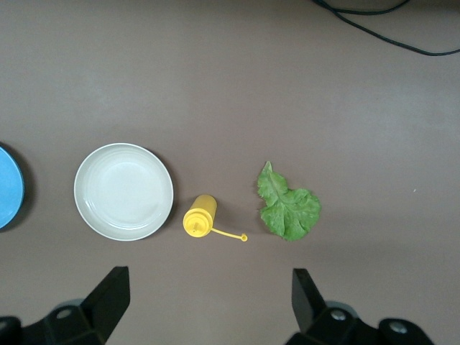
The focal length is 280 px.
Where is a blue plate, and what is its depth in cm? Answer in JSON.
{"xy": [11, 182], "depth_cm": 56.3}
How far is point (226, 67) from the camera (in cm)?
54.9
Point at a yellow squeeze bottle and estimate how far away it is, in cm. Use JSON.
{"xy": [198, 218], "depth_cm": 42.5}
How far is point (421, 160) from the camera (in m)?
0.57
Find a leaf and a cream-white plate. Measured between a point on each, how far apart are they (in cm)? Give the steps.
Leaf: pixel (290, 215), depth ~ 56.3 cm
Cream-white plate: pixel (123, 194), depth ~ 57.3 cm
Gap across the image ~ 34.3 cm
Depth gap = 57.3 - 56.3 = 1.0 cm
Total distance = sqrt(gap across the image**2 + depth gap**2) = sqrt(34.3**2 + 1.0**2) = 34.3 cm
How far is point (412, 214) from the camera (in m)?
0.59
